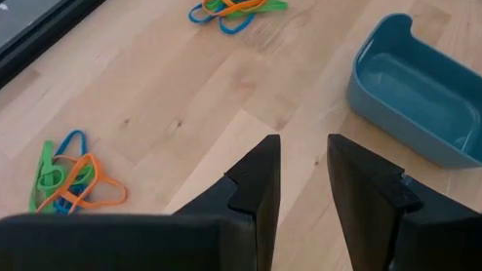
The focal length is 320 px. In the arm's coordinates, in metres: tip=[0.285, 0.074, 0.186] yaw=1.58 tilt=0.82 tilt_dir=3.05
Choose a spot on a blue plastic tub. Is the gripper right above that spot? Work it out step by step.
Blue plastic tub: pixel (442, 108)
Where the gripper would land: (264, 217)
Gap right in the image: about 0.186 m
Gap up in the image: about 0.108 m
Image right, in the arm's axes = (cos(yaw), sin(yaw)) = (cos(1.58), sin(1.58)) = (-0.009, 1.000)
Image up, in the arm's axes = (-sin(yaw), cos(yaw)) = (-1.000, -0.009)
Move = gap right * image right + gap up * image up = 0.186 * (-0.009, 1.000) + 0.108 * (-1.000, -0.009) = (-0.110, 0.185) m
Goal = tip + move = (0.285, 0.074) + (-0.110, 0.185) = (0.175, 0.259) m
Length of the move = sqrt((-0.110)^2 + 0.185^2) = 0.215 m
Lined up (within 0.02 m)? 0.215 >= 0.02, so no
